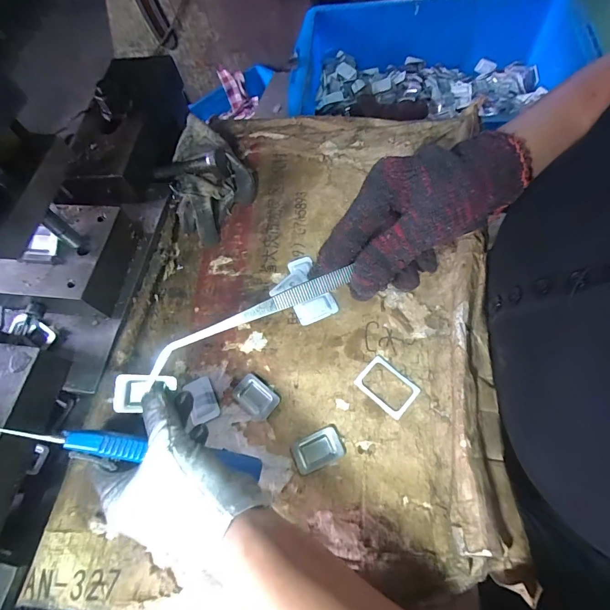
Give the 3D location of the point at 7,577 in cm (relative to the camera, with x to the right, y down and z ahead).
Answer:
(-21.6, 19.9, 26.3)

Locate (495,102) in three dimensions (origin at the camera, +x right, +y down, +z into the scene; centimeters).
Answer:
(36.6, -38.9, 69.5)

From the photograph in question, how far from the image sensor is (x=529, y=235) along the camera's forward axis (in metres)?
0.263

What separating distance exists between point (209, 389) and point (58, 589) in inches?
6.87

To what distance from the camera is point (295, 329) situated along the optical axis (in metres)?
0.347

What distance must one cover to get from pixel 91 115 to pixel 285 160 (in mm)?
220

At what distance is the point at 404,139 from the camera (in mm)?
416

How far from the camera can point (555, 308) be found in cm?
22.1

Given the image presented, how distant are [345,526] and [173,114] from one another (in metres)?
0.489

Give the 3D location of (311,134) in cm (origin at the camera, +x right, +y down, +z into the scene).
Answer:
(0.8, -20.6, 43.8)

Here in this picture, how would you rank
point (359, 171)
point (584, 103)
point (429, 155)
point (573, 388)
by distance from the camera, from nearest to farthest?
1. point (573, 388)
2. point (429, 155)
3. point (584, 103)
4. point (359, 171)

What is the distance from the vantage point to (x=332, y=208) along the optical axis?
1.335 ft

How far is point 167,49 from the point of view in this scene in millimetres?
1441

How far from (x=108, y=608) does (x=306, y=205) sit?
39.1 cm

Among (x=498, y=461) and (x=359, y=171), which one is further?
(x=359, y=171)

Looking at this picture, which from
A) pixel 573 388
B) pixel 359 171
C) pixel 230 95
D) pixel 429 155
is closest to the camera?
pixel 573 388

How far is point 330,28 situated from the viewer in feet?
2.362

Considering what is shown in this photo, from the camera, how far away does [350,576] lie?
21.5cm

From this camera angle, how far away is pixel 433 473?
0.934 feet

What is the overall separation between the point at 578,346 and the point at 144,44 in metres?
1.840

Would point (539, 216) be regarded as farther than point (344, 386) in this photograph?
No

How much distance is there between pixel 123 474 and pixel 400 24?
875 millimetres

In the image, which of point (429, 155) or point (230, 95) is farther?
point (230, 95)
